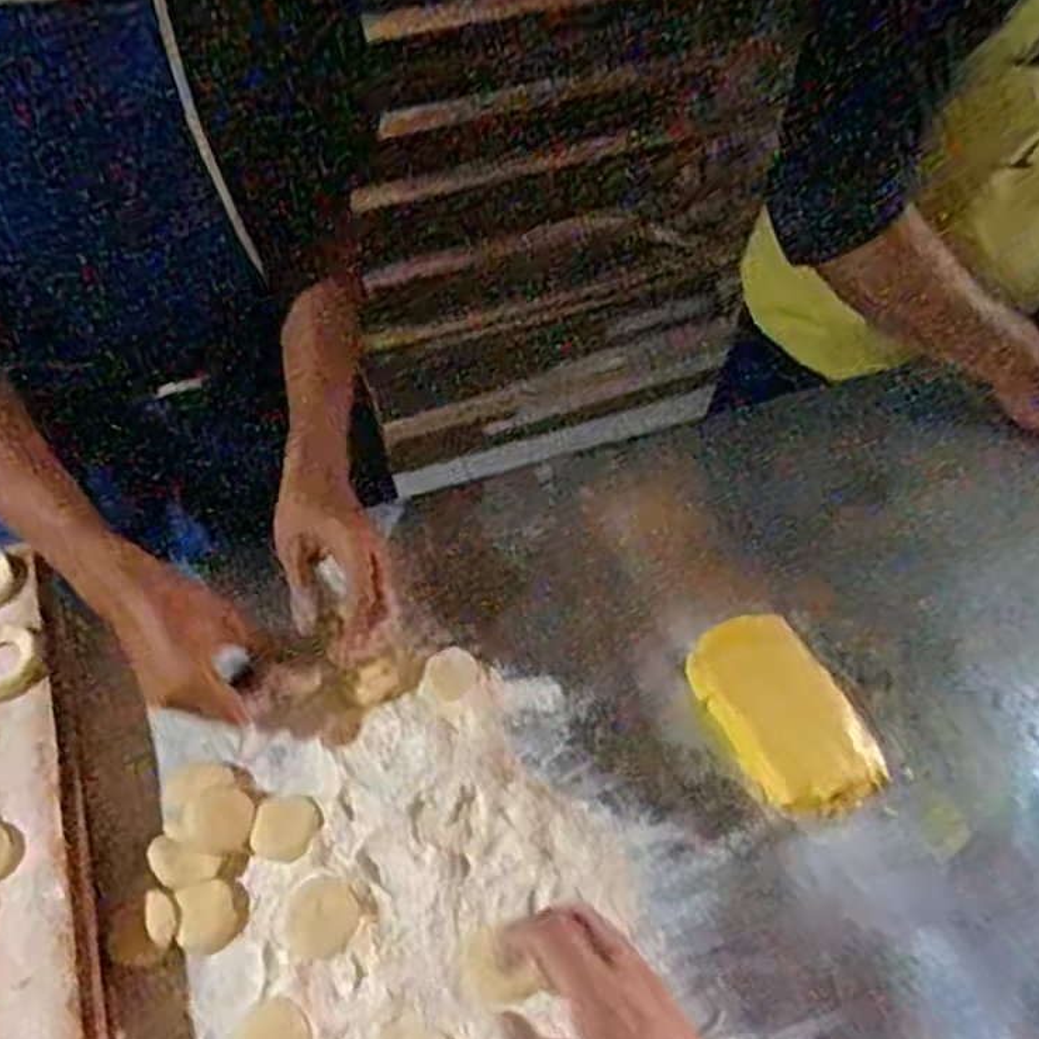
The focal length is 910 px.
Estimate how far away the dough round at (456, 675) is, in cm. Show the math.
Endpoints: (430, 690), (475, 659)
True size ≈ 4.1 cm
Size in the image = √((475 - 430)² + (690 - 659)²) = 55 px
Distance = focal length × true size / size in the image = 910 × 4.1 / 55 = 67.8 cm
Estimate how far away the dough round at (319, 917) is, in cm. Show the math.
Endpoints: (323, 875), (323, 959)
True size ≈ 5.3 cm
Size in the image = 959 - 875 = 84 px
Distance = focal length × true size / size in the image = 910 × 5.3 / 84 = 57.4 cm
